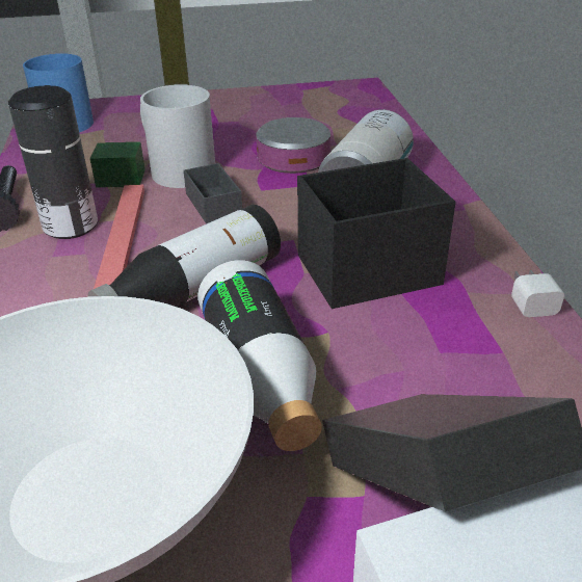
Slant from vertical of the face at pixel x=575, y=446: 43°
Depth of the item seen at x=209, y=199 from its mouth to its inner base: 2.6 centimetres
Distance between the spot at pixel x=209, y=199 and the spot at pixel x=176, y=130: 9.3 centimetres
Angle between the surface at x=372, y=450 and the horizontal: 90°
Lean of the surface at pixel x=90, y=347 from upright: 35°
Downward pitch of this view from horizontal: 36°
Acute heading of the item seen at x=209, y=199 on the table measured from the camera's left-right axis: 66°
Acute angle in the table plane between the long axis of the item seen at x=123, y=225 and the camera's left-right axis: 86°
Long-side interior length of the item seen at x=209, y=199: 6.6 centimetres
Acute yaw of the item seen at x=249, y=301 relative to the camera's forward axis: 18°
